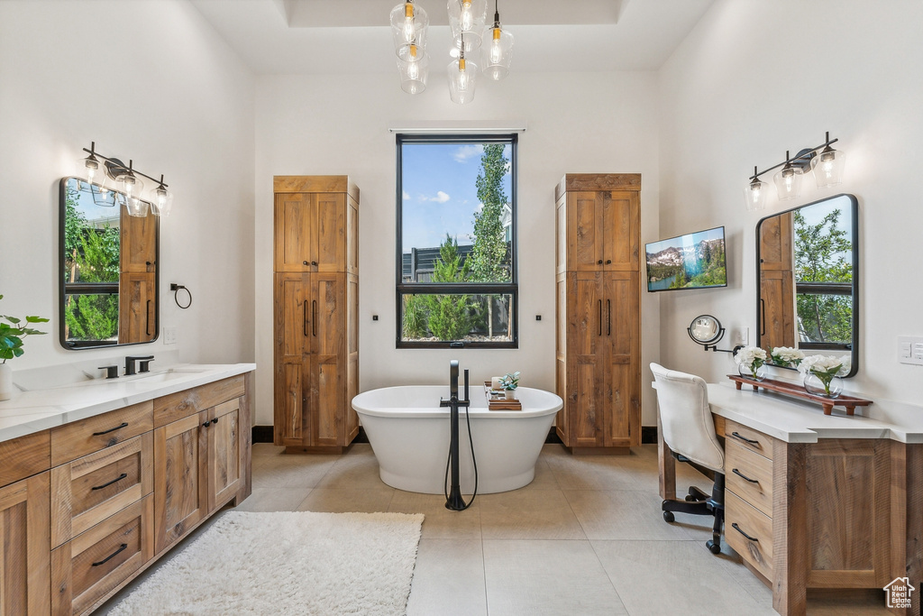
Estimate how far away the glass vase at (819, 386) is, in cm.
206.6
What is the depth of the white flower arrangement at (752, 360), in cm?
237.7
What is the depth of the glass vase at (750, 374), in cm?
256.8
